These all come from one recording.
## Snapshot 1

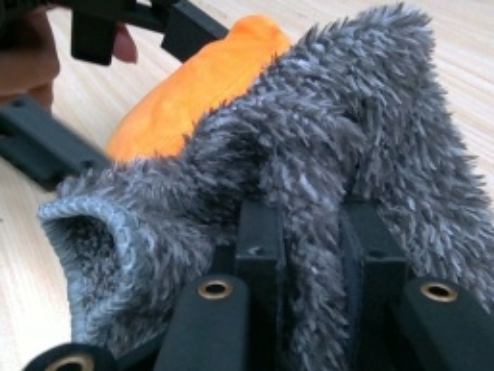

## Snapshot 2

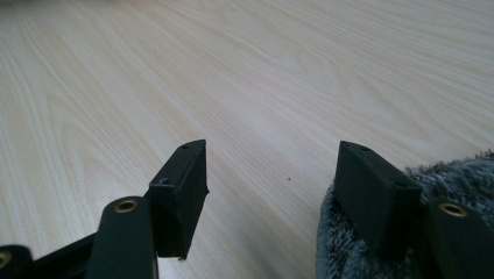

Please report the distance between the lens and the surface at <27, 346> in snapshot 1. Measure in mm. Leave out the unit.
198

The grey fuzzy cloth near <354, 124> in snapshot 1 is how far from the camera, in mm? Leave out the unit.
91

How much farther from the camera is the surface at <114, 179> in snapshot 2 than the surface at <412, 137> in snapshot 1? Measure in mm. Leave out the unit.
61

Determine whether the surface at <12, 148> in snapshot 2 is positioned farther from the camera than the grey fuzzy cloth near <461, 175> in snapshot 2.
Yes

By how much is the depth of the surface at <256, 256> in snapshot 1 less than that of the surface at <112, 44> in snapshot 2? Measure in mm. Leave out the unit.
173

